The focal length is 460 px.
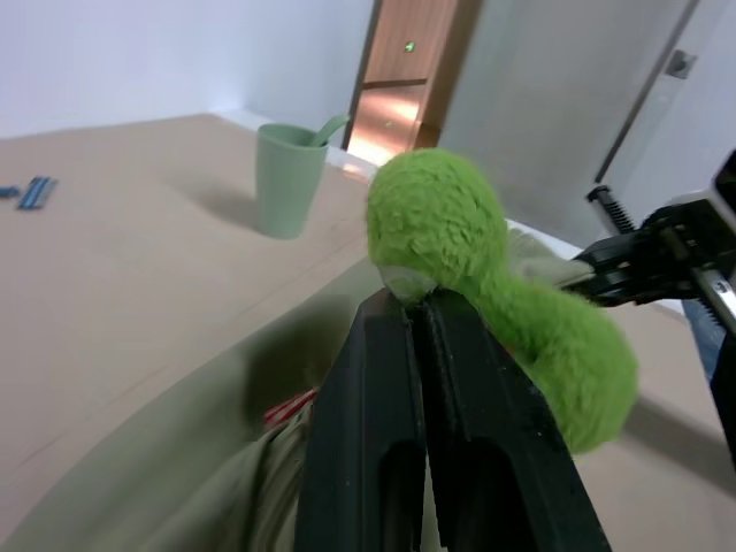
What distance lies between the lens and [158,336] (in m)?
0.314

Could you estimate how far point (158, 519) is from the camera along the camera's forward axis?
19.6 cm

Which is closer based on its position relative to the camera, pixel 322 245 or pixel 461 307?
pixel 461 307

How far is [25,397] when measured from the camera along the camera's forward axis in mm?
250

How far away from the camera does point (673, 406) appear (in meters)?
0.394

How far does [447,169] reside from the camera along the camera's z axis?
8.9 cm

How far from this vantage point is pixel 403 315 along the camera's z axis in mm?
81

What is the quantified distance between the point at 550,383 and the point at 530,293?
0.019m

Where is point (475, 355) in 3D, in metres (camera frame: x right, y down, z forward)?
(0.016, 0.012, 0.070)

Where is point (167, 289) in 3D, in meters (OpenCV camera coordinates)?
(-0.160, 0.012, 0.361)

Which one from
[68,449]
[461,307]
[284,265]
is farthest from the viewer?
[284,265]

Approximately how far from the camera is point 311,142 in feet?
1.555

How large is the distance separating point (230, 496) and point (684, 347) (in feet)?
1.651

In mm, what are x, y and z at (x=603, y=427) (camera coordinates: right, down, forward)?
(47, 31, 90)

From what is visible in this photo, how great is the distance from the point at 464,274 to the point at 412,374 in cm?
3.1

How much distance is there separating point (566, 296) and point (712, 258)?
0.180m

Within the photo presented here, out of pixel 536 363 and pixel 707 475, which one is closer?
pixel 536 363

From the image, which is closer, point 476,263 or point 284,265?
point 476,263

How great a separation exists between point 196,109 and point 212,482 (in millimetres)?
710

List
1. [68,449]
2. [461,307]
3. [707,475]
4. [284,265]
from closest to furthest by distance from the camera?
1. [461,307]
2. [68,449]
3. [707,475]
4. [284,265]

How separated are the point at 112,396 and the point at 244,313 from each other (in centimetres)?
11.6

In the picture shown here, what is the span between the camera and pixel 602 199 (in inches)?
10.82

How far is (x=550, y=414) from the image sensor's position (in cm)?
6.3
